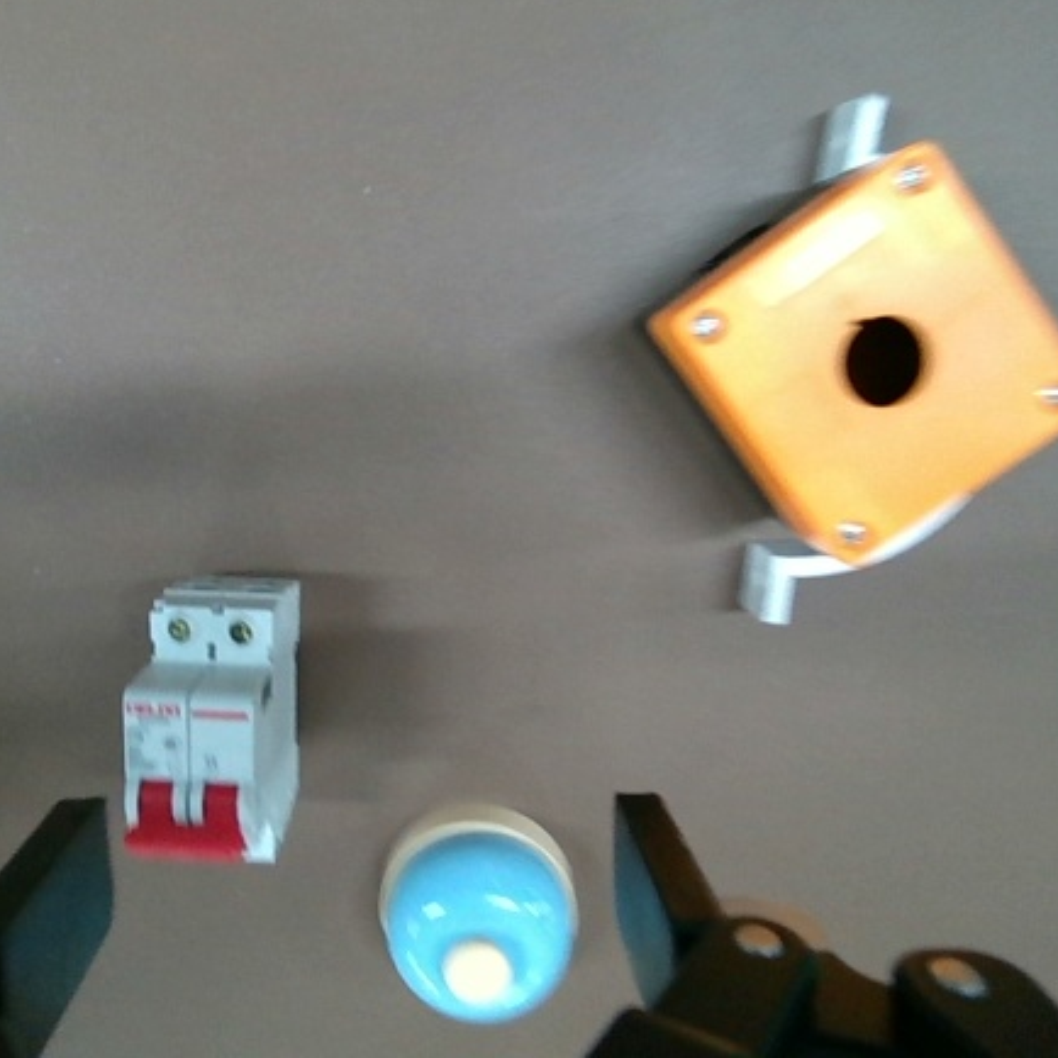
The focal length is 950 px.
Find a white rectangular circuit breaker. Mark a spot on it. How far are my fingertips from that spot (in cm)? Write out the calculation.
Where the fingertips would meet: at (360, 820), depth: about 16.4 cm
White rectangular circuit breaker: at (213, 703), depth: about 24.8 cm
Forward = object depth - fingertip depth = 24.8 - 16.4 = 8.4 cm
Right of the fingertips: about -4.4 cm
Down from the fingertips: about 0.0 cm
Distance = sqrt(forward^2 + right^2 + down^2) = sqrt(8.4^2 + (-4.4)^2 + 0.0^2) = 9.5 cm
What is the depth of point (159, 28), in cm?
28.3
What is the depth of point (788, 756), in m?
0.31
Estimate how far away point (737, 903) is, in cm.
30.6
